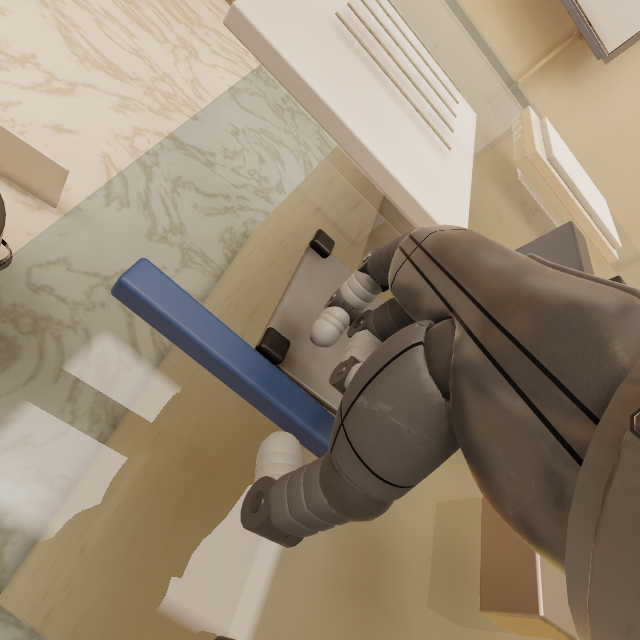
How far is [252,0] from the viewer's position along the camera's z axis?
0.252 metres

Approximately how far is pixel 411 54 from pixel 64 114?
1025 mm

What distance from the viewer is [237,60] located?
1.670 m

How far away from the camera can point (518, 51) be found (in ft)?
5.478

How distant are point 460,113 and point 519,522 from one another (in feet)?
1.584

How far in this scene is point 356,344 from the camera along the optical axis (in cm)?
14.4

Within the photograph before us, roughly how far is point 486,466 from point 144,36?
173.8 centimetres

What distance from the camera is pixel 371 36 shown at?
364mm

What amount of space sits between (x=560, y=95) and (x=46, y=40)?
1.858 m

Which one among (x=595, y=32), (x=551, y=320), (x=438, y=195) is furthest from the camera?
(x=595, y=32)

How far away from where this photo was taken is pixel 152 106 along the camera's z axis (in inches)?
50.19

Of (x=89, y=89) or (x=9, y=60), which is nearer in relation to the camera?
(x=9, y=60)

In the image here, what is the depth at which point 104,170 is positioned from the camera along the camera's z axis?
1.078 m

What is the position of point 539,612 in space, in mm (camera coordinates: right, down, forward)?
(91, 122, 173)

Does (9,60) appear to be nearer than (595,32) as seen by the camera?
Yes

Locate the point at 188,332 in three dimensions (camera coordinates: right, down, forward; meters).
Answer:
(-0.044, 0.004, 0.139)

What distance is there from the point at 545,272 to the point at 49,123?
128.6 cm

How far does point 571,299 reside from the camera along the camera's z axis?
0.061m

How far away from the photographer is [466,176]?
379mm

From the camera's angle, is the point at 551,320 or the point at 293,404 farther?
the point at 293,404

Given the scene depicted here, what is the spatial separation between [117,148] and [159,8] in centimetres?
73.7

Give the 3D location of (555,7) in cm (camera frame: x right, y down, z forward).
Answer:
(87.9, -116.6, 154.7)

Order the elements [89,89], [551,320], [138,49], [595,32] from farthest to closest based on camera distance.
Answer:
[595,32]
[138,49]
[89,89]
[551,320]
